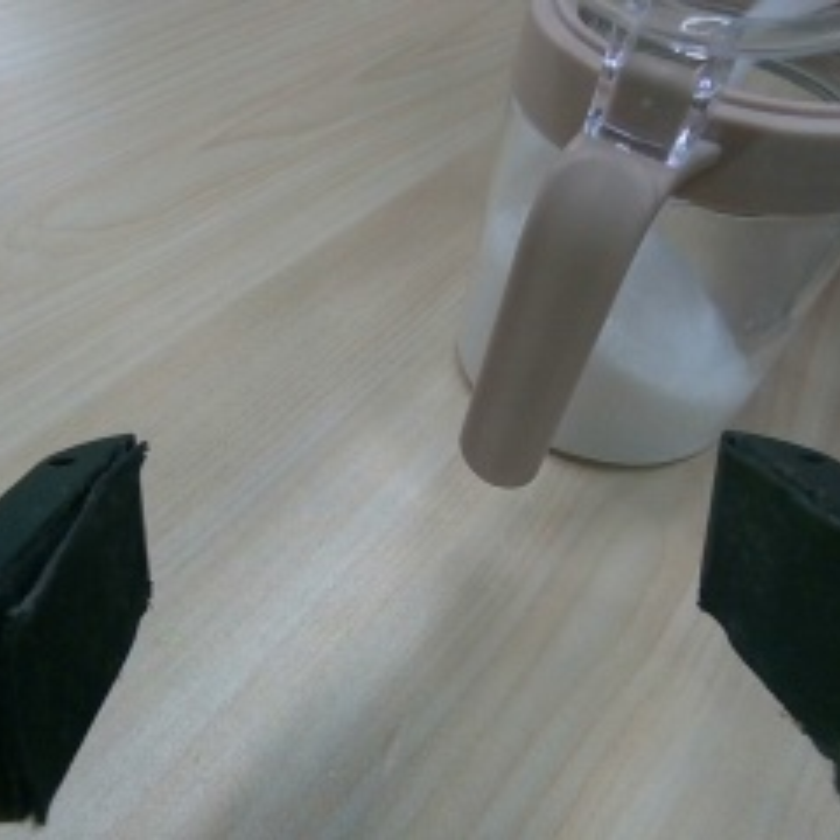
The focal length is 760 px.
**What's the minimum gripper opening that fits around the beige handle? Answer in cm. Number only.**
1.7

**From this vantage point, how far off is the beige handle? Answer in cm. Number only.**
11.7

